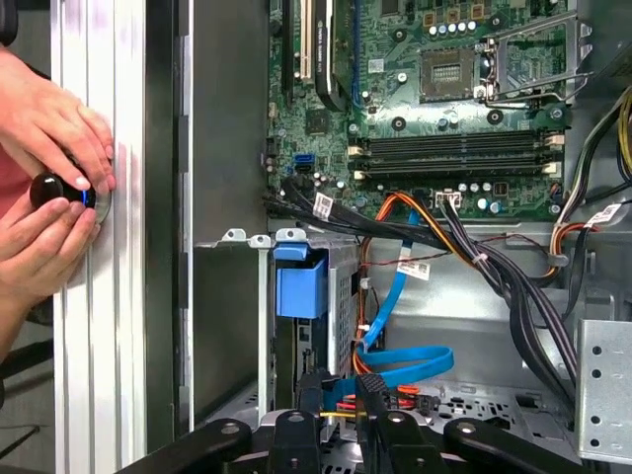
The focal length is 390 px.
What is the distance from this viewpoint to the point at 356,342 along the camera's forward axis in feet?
0.90

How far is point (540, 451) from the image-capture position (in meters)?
0.10

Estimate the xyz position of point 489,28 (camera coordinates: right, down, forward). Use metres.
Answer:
(0.140, -0.170, 0.308)

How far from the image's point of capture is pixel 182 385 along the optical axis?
0.22m

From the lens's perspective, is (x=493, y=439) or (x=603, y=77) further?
(x=603, y=77)

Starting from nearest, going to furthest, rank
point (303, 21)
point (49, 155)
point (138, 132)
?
1. point (303, 21)
2. point (49, 155)
3. point (138, 132)

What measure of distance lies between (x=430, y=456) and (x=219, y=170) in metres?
0.23

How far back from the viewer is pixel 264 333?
0.724ft

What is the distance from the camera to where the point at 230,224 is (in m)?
0.29

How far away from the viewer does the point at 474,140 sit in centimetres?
30.8

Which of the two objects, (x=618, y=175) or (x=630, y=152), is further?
(x=618, y=175)

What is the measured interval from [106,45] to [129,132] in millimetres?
107

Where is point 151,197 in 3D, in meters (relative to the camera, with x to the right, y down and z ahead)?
(-0.091, -0.024, 0.218)

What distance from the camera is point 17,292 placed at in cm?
42.8

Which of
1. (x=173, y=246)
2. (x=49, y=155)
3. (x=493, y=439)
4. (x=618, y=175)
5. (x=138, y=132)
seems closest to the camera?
(x=493, y=439)

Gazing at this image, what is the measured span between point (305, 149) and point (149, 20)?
168 millimetres

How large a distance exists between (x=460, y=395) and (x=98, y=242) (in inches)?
16.38

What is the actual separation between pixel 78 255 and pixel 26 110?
15.7 cm

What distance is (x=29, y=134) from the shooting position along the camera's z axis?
390 millimetres

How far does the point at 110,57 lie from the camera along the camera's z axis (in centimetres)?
44.4

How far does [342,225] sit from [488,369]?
0.18m

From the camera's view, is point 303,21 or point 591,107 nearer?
point 591,107

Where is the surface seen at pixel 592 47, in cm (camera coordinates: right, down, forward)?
(19.0, -13.1, 26.3)
